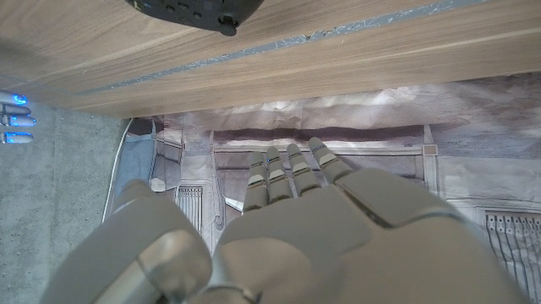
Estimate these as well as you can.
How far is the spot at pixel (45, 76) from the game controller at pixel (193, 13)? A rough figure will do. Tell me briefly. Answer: Around 494 millimetres, point to point.
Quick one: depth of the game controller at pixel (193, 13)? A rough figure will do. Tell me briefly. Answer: It's 168 millimetres away.
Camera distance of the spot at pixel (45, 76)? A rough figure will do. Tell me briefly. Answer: Approximately 418 millimetres.
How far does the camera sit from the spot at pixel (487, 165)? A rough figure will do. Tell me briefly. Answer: 408 millimetres from the camera.
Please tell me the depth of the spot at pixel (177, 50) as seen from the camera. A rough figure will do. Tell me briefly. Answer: It's about 311 millimetres away.
